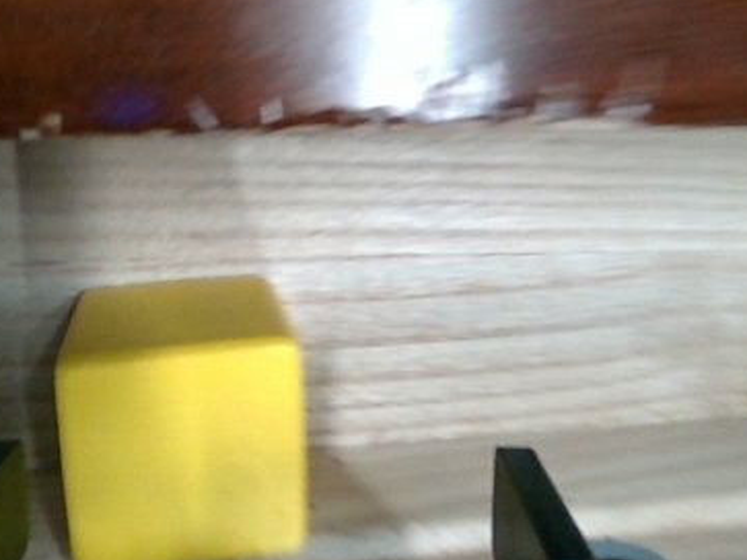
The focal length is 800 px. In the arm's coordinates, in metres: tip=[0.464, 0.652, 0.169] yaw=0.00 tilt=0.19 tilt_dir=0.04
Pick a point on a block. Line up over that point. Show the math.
Block: at (184, 421)
Where the gripper would land: (263, 452)
Offset right in the picture ≈ -0.017 m
Offset up in the picture ≈ 0.008 m
Picture right, in the arm's axes = (cos(yaw), sin(yaw)) = (cos(0.00), sin(0.00)) = (1.000, 0.000)
Picture up, in the arm's axes = (-sin(yaw), cos(yaw)) = (0.000, 1.000)
Move = offset right × picture right + offset up × picture up = -0.017 × (1.000, 0.000) + 0.008 × (0.000, 1.000) = (-0.017, 0.008) m
Target = tip + move = (0.464, 0.652) + (-0.017, 0.008) = (0.447, 0.660) m
Distance to move = √((-0.017)² + 0.008²) = 0.019 m
Already lined up (within 0.02 m)? 0.019 < 0.02, so yes
